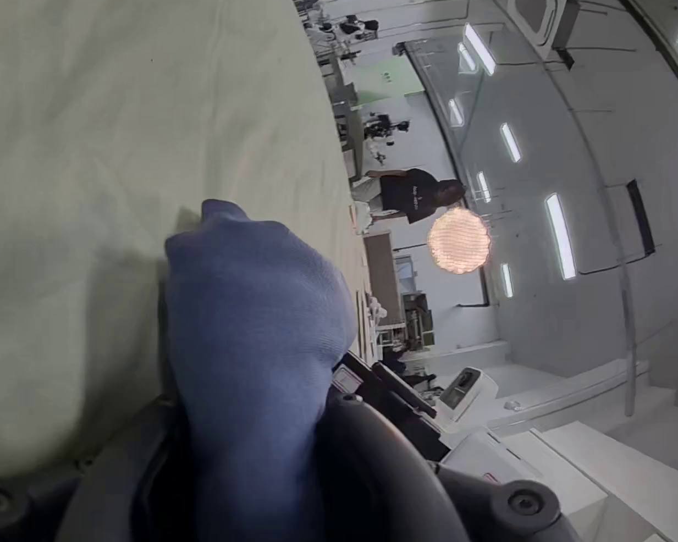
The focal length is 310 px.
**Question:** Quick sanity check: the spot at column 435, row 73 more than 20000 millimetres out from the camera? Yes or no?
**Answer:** no

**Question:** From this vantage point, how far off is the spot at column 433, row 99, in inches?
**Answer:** 373.9 inches

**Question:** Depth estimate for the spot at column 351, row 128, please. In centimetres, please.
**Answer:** 228.2 centimetres

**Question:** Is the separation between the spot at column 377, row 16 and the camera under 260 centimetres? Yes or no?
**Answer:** no

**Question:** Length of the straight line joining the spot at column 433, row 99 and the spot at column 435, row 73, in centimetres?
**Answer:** 121.6 centimetres

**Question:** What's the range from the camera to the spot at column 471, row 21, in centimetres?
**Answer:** 571.6 centimetres

